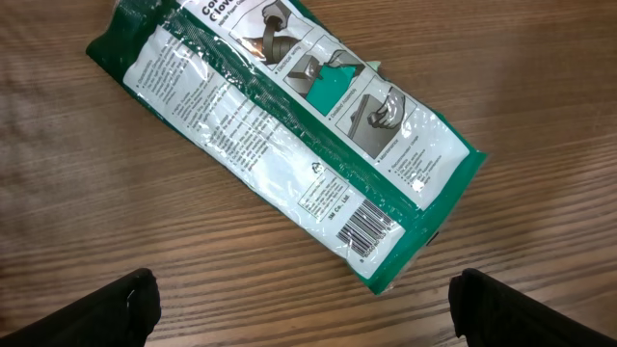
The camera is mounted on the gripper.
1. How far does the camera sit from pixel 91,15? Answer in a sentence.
I'd estimate 24.4 cm.
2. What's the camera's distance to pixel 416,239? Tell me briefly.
Maybe 23.8 cm.
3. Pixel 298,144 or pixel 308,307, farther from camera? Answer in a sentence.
Pixel 308,307 is the farther one.
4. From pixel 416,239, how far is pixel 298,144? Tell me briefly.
11.6 cm or so.
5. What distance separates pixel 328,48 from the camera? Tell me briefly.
Roughly 22.1 cm.
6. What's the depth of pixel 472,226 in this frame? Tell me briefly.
28.0 cm or so.
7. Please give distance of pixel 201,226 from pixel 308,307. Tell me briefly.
approx 10.9 cm
